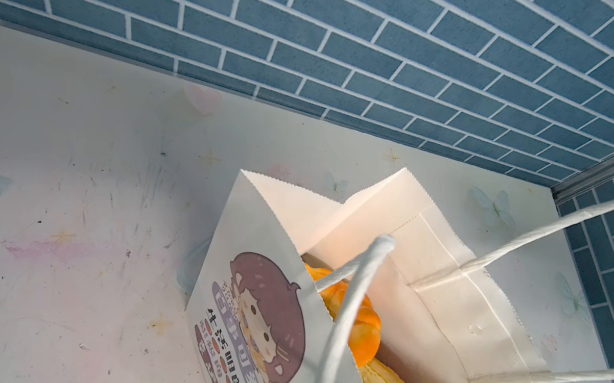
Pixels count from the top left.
Q1. If I'm looking through this camera, how far away is the spot at pixel column 333, row 36?
A1. 51.7 centimetres.

Q2. Distance of the spot at pixel column 442, row 347 from the lens?
A2. 23.7 centimetres.

Q3. How far does the spot at pixel column 138, row 8 lie from the point of view of this shot?
A3. 47.2 centimetres.

Q4. I need to know: is the spot at pixel column 438, row 37 over 100 centimetres from the camera? (yes/no)
A4. No.

